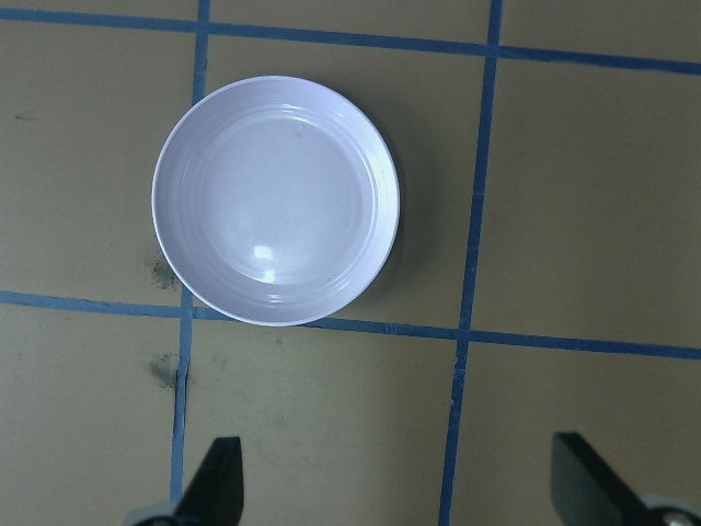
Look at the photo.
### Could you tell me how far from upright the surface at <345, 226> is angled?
87 degrees.

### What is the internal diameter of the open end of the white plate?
0.189 m.

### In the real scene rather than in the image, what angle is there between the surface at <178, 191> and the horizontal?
31 degrees.

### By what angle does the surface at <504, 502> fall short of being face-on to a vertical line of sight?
0 degrees.

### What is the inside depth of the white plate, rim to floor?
0.022 m.

